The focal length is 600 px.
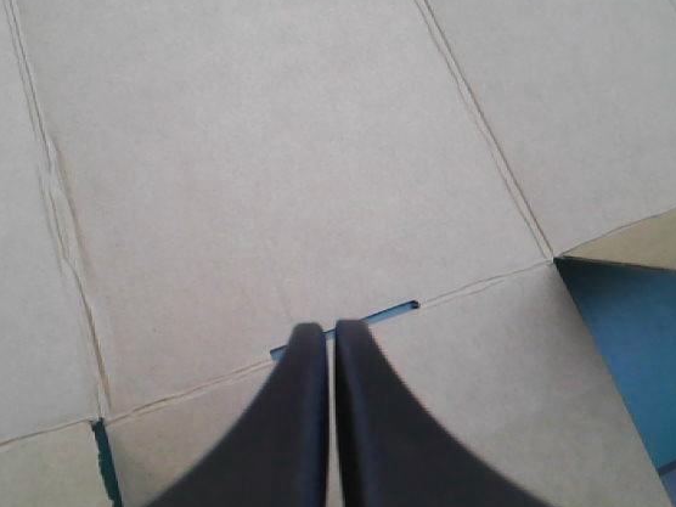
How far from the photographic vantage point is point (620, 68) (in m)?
0.274

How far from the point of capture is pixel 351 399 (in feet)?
0.293

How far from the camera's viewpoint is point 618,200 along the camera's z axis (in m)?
0.255

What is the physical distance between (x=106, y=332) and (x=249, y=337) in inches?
1.99

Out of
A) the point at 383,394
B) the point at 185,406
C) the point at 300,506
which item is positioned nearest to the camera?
the point at 300,506

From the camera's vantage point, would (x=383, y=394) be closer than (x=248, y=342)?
Yes

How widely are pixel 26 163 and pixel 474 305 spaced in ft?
0.587

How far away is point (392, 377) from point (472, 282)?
15.1 cm

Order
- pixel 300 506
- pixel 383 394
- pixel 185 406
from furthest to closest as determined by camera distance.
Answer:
1. pixel 185 406
2. pixel 383 394
3. pixel 300 506

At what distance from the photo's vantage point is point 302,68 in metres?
0.251

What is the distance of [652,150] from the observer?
26.5 centimetres

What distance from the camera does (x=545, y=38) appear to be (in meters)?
0.273

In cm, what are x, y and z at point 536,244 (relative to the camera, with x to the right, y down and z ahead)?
(8.0, -0.4, 24.5)

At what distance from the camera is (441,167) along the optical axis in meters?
0.248

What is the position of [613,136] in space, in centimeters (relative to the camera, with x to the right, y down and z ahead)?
(12.0, -5.1, 26.4)

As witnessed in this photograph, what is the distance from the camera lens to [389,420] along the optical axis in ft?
0.271

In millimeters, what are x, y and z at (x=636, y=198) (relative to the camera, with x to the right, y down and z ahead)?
(125, -23, 257)

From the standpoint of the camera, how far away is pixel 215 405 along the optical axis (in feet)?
0.717

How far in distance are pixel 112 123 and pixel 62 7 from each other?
2.22 inches

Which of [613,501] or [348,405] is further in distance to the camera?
[613,501]

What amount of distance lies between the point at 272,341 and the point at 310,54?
0.400 ft

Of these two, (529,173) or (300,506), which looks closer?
(300,506)

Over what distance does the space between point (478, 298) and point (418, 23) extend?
0.413 ft
